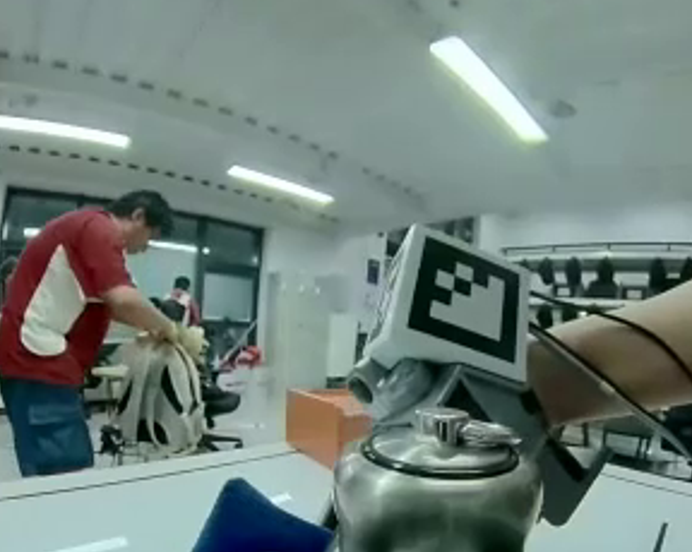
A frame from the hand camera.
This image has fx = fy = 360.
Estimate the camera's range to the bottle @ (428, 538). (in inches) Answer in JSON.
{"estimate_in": 2.1}
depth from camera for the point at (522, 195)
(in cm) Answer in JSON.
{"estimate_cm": 427.4}
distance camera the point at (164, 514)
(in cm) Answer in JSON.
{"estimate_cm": 27.1}
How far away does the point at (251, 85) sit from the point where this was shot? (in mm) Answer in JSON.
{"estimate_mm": 3109}
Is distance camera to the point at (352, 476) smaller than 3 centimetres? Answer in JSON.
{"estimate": false}
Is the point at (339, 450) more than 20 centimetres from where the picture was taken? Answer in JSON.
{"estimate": true}
